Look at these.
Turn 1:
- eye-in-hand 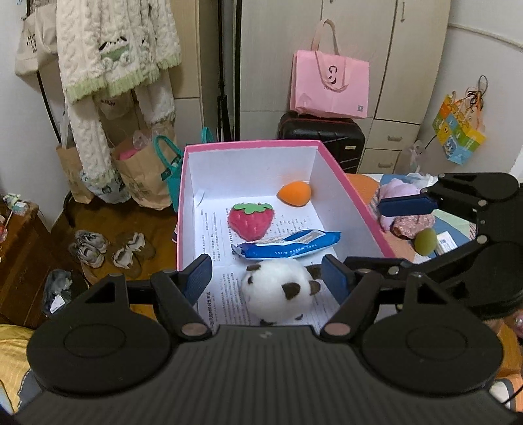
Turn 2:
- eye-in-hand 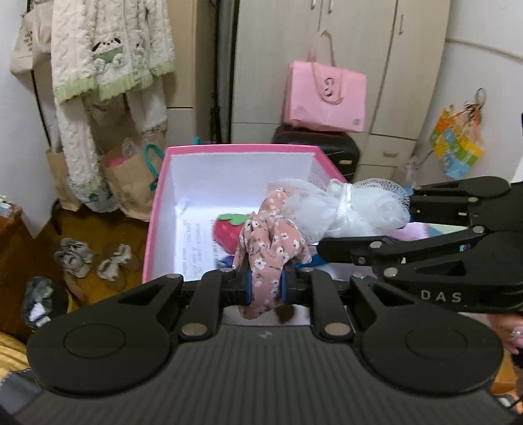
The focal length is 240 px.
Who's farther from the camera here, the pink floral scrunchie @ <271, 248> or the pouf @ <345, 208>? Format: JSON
{"answer": "pouf"}
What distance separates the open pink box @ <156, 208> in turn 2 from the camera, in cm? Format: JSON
{"answer_cm": 20.6}
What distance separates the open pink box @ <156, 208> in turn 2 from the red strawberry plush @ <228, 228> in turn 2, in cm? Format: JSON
{"answer_cm": 10.3}
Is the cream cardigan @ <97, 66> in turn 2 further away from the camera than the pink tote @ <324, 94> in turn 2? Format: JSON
{"answer": false}
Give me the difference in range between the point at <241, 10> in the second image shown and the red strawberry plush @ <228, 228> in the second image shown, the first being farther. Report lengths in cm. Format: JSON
{"answer_cm": 42.4}
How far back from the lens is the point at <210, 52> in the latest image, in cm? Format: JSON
{"answer_cm": 101.3}
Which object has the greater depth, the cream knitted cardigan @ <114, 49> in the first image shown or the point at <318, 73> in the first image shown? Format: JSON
{"answer": "point at <318, 73> in the first image shown"}
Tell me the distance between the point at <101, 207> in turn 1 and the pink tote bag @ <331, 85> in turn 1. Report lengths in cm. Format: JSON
{"answer_cm": 136.6}
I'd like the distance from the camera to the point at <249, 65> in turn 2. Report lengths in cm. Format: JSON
{"answer_cm": 86.4}
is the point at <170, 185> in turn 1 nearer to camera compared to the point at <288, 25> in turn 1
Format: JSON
{"answer": false}
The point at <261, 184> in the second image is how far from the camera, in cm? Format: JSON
{"answer_cm": 34.9}
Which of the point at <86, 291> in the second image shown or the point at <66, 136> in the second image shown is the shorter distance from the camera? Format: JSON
{"answer": "point at <66, 136> in the second image shown"}
